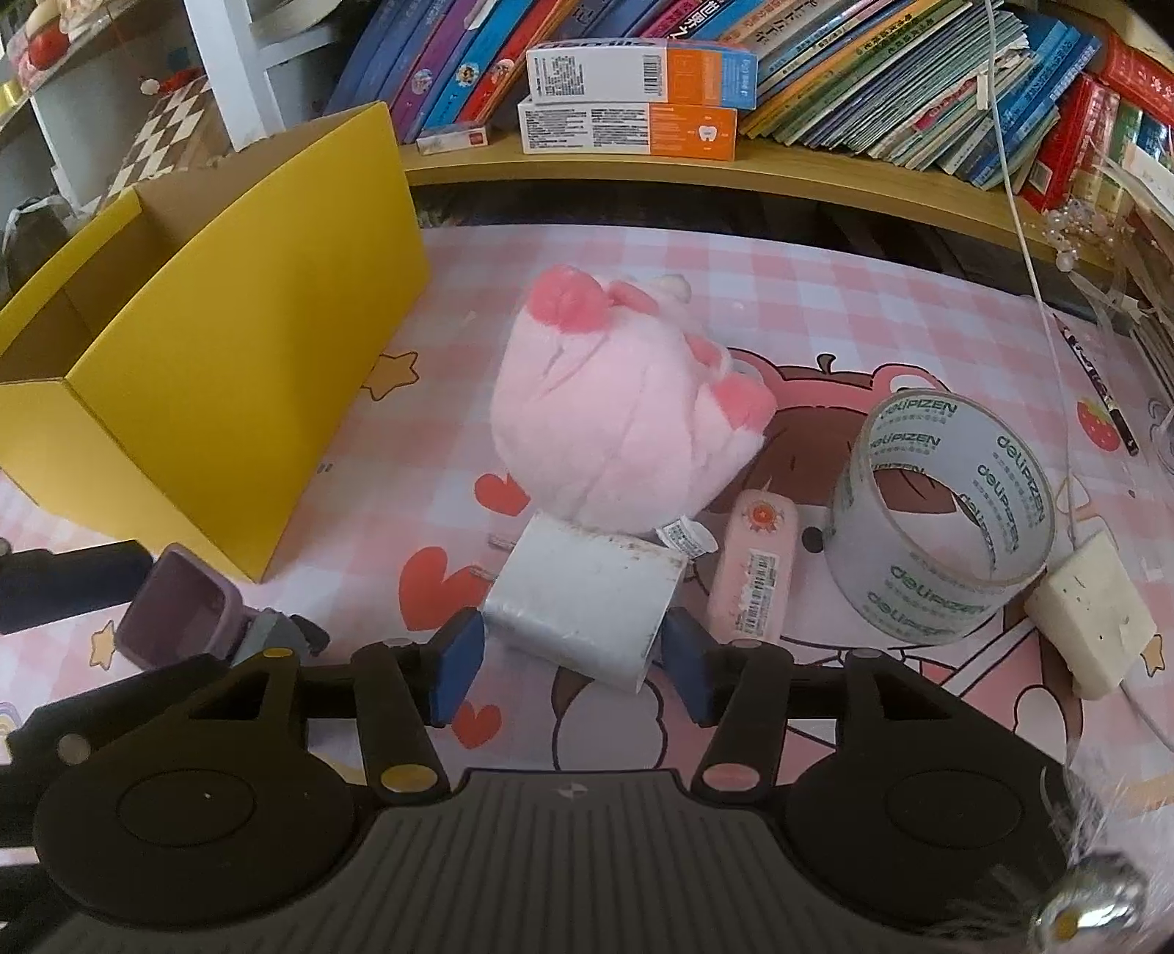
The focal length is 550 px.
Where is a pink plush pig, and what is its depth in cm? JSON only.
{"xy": [621, 415], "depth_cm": 14.7}
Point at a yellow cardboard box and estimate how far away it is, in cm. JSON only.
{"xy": [185, 359], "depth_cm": 14.5}
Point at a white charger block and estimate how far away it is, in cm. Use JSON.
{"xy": [577, 597], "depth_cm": 14.0}
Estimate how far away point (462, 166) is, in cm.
33.3
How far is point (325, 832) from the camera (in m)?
0.045
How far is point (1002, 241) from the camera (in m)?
0.267
